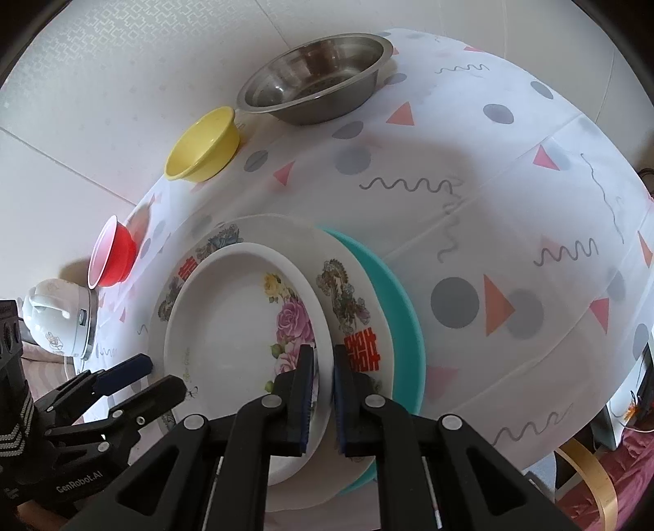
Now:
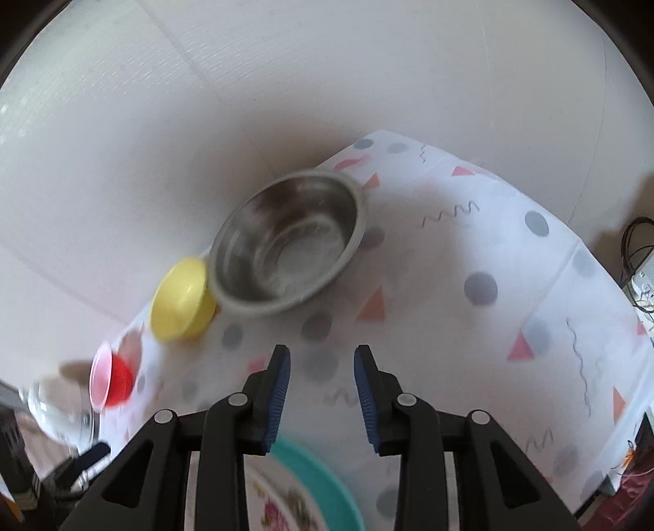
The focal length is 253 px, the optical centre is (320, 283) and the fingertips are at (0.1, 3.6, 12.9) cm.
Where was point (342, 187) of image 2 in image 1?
[369, 40]
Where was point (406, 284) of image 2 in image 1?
[431, 102]
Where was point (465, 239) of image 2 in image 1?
[480, 83]
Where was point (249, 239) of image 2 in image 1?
[283, 82]
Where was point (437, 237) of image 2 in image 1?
[455, 80]
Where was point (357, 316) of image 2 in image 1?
[387, 120]
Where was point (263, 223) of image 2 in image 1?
[295, 73]
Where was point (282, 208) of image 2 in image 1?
[311, 65]
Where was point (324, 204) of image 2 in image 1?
[352, 57]
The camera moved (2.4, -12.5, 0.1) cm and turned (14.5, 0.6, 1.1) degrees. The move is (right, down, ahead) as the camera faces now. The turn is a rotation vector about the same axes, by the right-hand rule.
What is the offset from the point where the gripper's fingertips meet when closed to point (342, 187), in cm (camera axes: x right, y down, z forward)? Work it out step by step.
In image 1: (369, 40)
Lens distortion: too large to triangulate
Estimated depth: about 24.2 cm
Right of the camera: about 2.2 cm
Down from the camera: about -9.7 cm
Offset = (right, down, depth) - fingertips = (2.2, -9.7, 24.2) - (0.1, 3.6, 12.9) = (2.1, -13.3, 11.3) cm
Would the fingertips close on that exact spot? no
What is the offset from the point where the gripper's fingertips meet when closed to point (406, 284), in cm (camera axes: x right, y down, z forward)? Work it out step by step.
In image 1: (431, 102)
Lens distortion: too large to triangulate
Estimated depth: about 21.1 cm
Right of the camera: about 7.5 cm
Down from the camera: about 0.1 cm
Offset = (right, down, depth) - fingertips = (7.5, 0.1, 21.1) - (0.1, 3.6, 12.9) = (7.4, -3.5, 8.2) cm
Would the fingertips close on that exact spot? no
